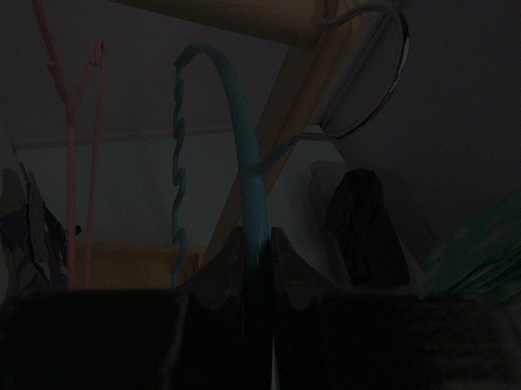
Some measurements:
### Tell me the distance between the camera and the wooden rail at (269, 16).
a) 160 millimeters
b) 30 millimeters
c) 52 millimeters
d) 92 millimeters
a)

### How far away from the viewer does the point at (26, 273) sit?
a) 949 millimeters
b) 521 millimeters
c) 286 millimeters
c)

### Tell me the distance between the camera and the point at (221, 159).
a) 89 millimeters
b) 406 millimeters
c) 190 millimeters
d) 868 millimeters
d)

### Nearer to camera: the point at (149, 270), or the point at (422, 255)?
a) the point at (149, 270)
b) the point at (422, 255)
a)

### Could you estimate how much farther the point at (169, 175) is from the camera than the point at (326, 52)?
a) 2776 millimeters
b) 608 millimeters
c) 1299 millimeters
b)

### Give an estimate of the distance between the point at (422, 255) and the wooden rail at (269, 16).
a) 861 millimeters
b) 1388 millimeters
a)

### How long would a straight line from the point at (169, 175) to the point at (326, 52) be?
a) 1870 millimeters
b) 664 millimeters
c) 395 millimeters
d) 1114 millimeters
b)

